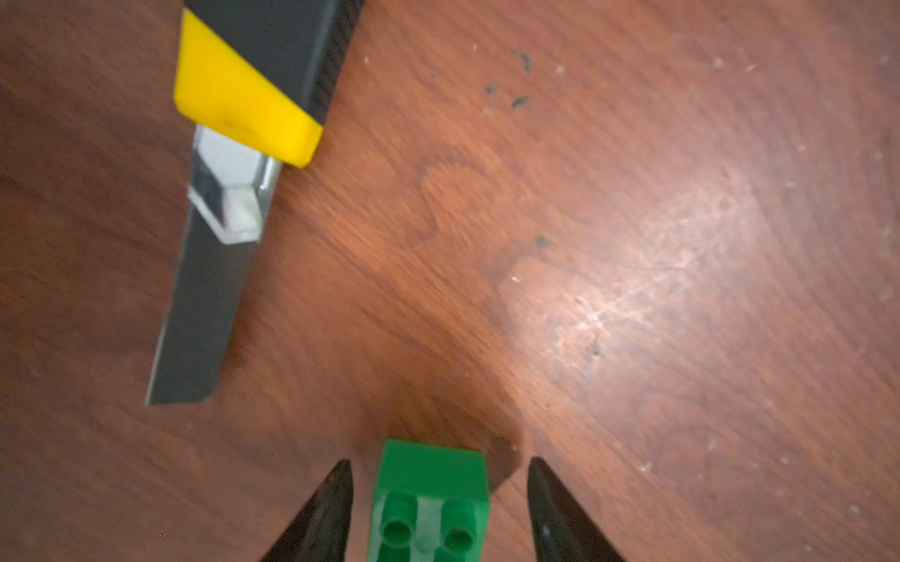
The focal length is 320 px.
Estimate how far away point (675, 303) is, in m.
0.093
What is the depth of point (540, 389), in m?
0.099
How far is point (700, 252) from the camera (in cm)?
9.0
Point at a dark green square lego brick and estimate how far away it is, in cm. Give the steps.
Position in the image: (432, 494)
Opposite edges: (374, 500), (489, 512)
Size in the image = sqrt((489 - 374)^2 + (512 - 500)^2) = 116 px
Actual size: about 3.2 cm
Distance = focal length * actual size / size in the image = 320 * 3.2 / 116 = 8.8 cm
